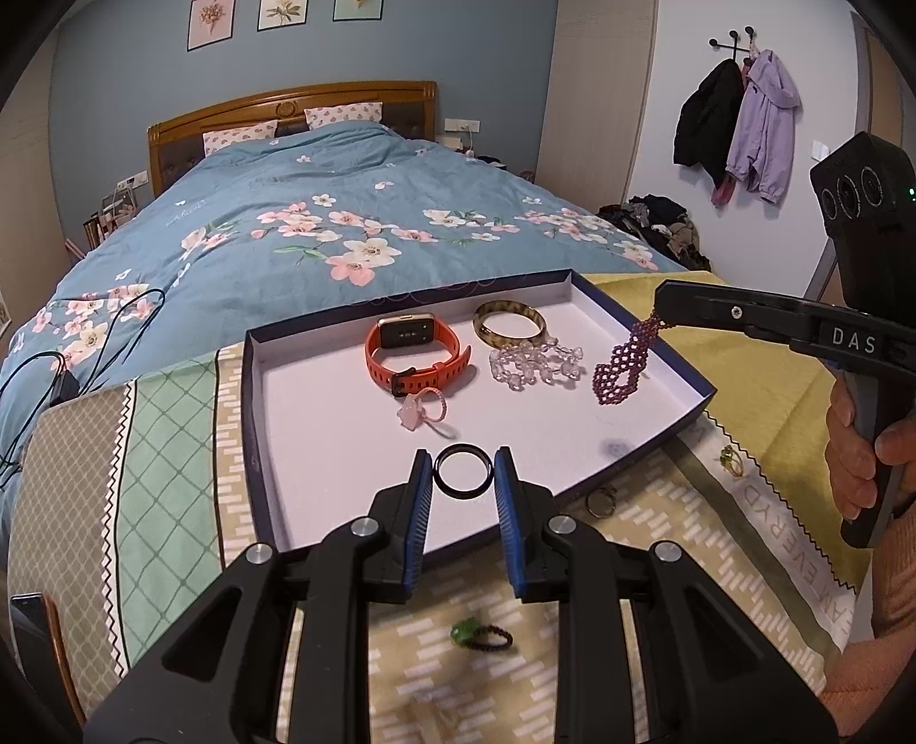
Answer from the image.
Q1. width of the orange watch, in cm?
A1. approx. 6.8 cm

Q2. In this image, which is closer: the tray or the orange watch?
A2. the tray

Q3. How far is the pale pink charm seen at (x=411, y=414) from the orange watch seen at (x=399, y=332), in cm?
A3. approx. 7.2 cm

